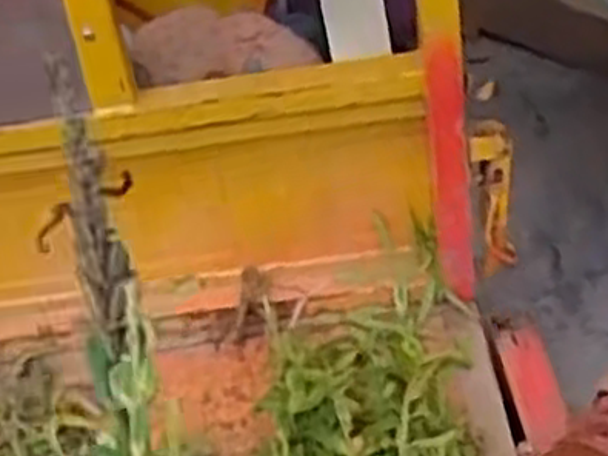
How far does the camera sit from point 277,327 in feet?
3.410

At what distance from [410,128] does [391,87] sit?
0.173 feet

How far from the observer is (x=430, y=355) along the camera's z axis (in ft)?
3.216

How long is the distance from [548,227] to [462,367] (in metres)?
1.118

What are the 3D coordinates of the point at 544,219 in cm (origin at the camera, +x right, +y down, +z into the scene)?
(44.5, -1.7, 203.1)

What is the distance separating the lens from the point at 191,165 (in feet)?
3.127

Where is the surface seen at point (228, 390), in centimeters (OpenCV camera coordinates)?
(-6.8, 14.5, 98.7)

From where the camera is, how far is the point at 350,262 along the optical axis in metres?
1.048

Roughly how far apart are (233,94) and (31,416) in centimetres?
34.8

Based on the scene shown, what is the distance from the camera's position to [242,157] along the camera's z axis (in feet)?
3.117

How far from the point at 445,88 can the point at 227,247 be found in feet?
0.878

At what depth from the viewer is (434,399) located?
91.9cm

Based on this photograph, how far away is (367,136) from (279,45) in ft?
0.833

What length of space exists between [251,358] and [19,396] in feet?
0.718

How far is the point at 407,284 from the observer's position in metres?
1.045

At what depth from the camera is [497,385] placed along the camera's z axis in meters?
0.954

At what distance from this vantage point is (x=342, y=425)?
87.4cm

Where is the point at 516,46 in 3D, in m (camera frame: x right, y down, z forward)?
(0.438, -0.373, 2.237)
